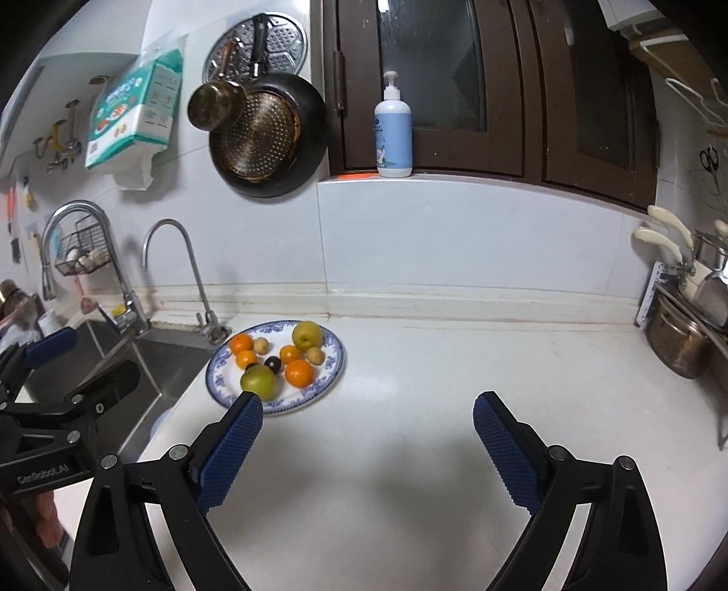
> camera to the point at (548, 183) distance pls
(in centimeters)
approximately 40.9 cm
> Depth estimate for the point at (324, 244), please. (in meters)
approximately 0.470 m
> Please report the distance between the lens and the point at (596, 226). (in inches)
approximately 14.5 in
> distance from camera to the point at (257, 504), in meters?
approximately 0.215 m
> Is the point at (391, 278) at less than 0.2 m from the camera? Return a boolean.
false
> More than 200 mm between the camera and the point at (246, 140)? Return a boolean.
true
